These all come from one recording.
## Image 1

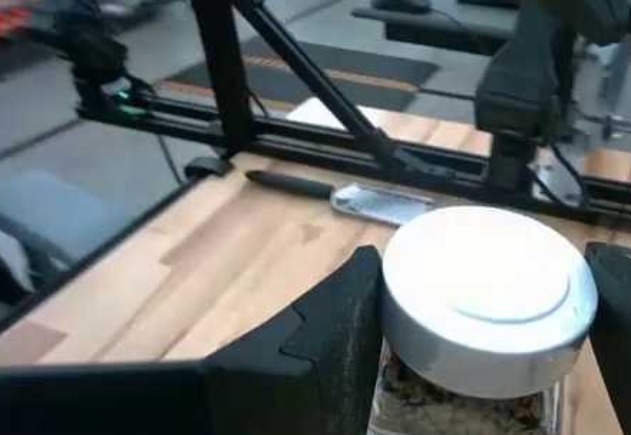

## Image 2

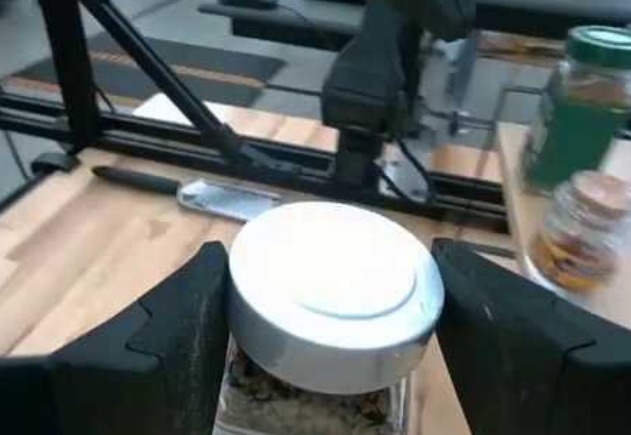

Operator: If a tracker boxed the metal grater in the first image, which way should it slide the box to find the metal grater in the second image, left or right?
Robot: Left
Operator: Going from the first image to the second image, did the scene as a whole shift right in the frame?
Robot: No
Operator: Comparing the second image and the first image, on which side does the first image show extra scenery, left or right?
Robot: Left
